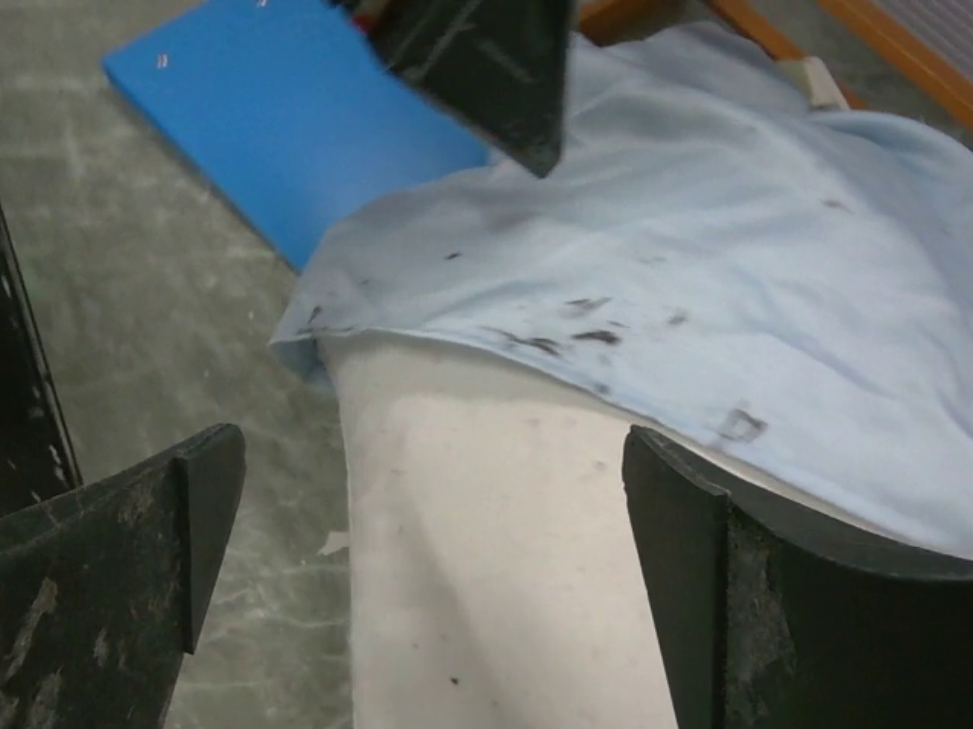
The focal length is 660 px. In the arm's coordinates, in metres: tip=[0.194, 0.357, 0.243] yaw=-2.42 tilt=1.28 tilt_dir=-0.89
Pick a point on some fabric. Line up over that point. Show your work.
Fabric: at (751, 272)
Where the gripper would land: (414, 509)
Error right in the image ≈ 0.110 m
Error up in the image ≈ 0.074 m
Image right, in the arm's axes = (cos(yaw), sin(yaw)) = (cos(-2.42), sin(-2.42)) = (-0.751, -0.661)
Image up, in the arm's axes = (-sin(yaw), cos(yaw)) = (0.661, -0.751)
Move = error right × image right + error up × image up = 0.110 × (-0.751, -0.661) + 0.074 × (0.661, -0.751) = (-0.034, -0.128) m
Target = tip + move = (0.194, 0.357) + (-0.034, -0.128) = (0.160, 0.229) m
Distance to move = √((-0.034)² + (-0.128)²) = 0.132 m
Lined up before the move (within 0.02 m)? 0.132 ≥ 0.02, so no
